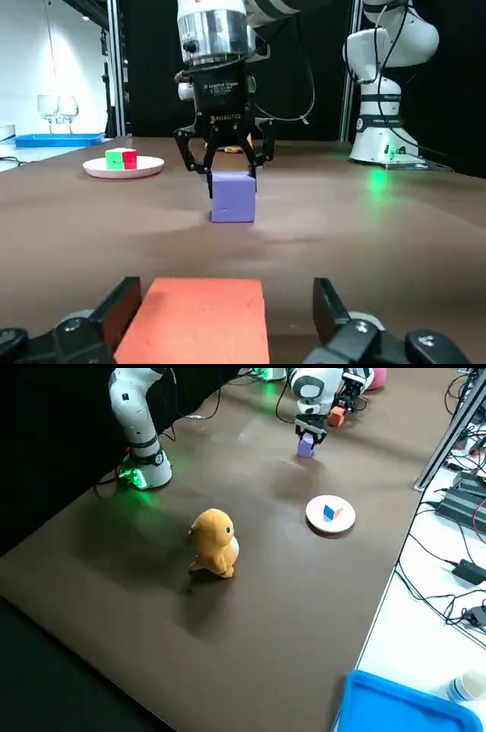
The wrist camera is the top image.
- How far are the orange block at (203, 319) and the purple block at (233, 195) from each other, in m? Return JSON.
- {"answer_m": 0.272}
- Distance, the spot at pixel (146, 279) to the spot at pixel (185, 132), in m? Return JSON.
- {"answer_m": 0.196}
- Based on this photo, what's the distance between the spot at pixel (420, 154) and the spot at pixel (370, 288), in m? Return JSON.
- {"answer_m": 0.795}
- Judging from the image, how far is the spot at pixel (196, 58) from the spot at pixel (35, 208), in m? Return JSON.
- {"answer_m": 0.334}
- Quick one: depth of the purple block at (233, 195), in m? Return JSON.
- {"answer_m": 0.403}
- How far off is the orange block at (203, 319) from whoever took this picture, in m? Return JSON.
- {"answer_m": 0.135}
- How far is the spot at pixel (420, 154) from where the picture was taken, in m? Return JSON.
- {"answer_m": 0.907}
